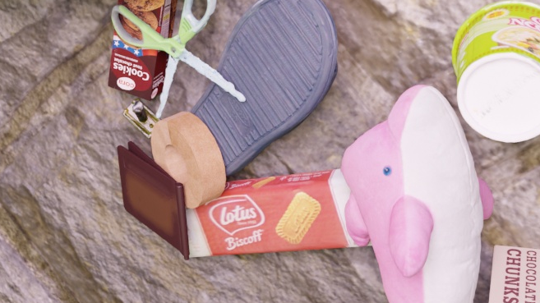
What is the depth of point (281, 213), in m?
0.753
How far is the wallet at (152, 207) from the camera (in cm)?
80.1
